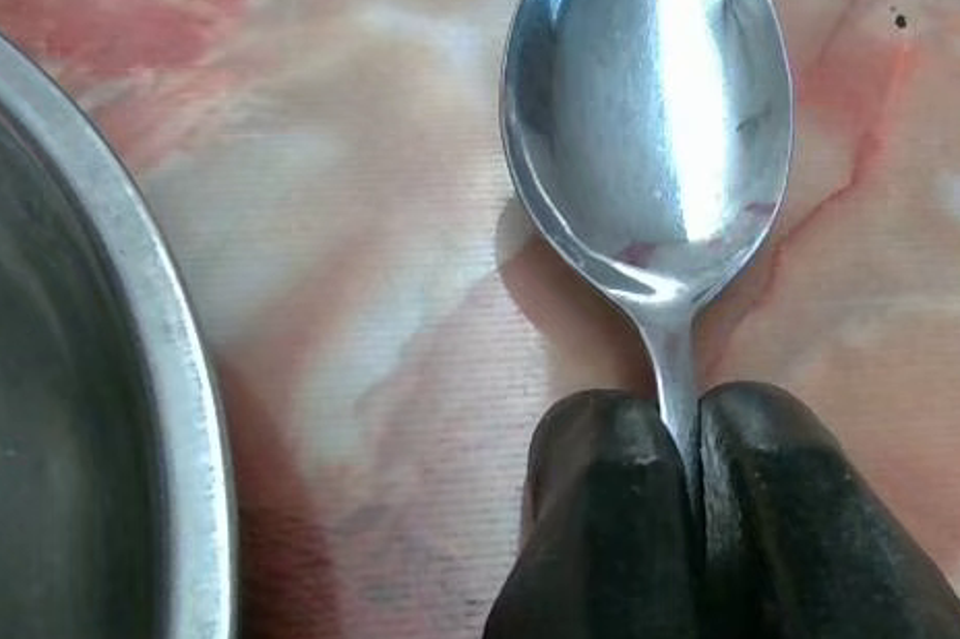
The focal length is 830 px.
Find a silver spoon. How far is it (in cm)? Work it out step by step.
Position in the image: (646, 75)
Endpoints: (536, 224), (772, 224)
Size in the image = 772 - 536 = 236 px
Physical size: about 3.5 cm
Depth = focal length * physical size / size in the image = 830 * 3.5 / 236 = 12.3 cm
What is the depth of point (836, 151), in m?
0.13
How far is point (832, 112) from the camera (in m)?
0.13
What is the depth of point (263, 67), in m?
0.13
